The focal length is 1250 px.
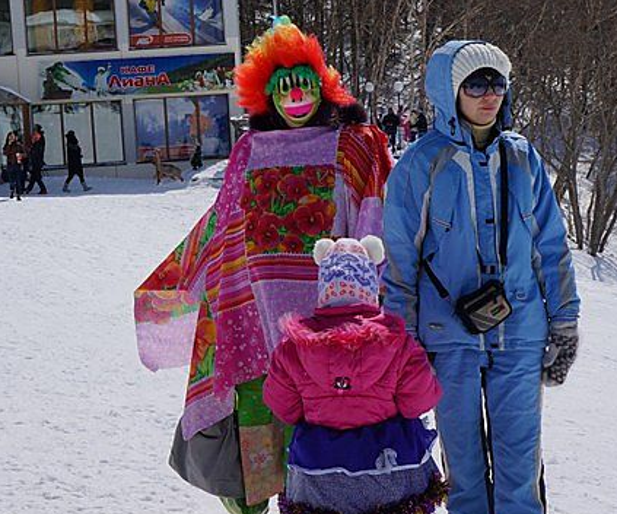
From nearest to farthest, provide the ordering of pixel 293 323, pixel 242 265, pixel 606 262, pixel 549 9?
1. pixel 293 323
2. pixel 242 265
3. pixel 606 262
4. pixel 549 9

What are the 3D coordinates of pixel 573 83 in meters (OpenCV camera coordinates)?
(7.64, -4.97, 35.75)

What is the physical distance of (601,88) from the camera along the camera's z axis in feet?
116

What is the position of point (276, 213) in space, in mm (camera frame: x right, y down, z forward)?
(-121, -162, 4706)

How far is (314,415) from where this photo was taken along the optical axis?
3.61 meters

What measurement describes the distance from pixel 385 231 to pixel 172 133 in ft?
90.1

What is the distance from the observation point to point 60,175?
101 feet

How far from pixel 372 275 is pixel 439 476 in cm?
64

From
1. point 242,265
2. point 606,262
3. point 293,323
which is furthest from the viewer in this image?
point 606,262

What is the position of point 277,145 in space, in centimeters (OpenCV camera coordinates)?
(-12, -42, 475)

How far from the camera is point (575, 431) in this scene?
22.6 feet

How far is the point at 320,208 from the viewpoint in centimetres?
469

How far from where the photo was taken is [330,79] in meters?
4.79

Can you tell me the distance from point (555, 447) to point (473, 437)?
103 inches

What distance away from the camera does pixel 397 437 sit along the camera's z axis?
3626 mm

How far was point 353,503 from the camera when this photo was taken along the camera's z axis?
11.8ft

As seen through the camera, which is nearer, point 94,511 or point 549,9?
point 94,511

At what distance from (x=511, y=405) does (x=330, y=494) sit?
0.69m

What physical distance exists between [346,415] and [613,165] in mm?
32648

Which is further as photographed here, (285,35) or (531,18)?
(531,18)

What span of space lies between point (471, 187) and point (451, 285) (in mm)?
317

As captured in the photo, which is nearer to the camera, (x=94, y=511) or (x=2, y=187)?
(x=94, y=511)

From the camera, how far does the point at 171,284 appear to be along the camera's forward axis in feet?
16.8
